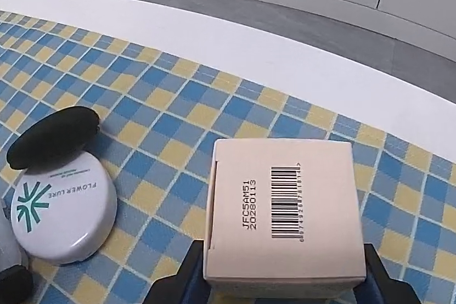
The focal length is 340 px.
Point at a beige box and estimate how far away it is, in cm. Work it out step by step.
Position in the image: (283, 216)
Opposite edges: (206, 218), (360, 218)
Apparent size = 360 − 206 = 154 px
True size ≈ 5.0 cm
Distance = focal length × true size / apparent size = 340 × 5.0 / 154 = 11.0 cm
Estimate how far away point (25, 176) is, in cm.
13.2
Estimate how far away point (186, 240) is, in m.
0.14
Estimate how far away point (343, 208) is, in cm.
10.8
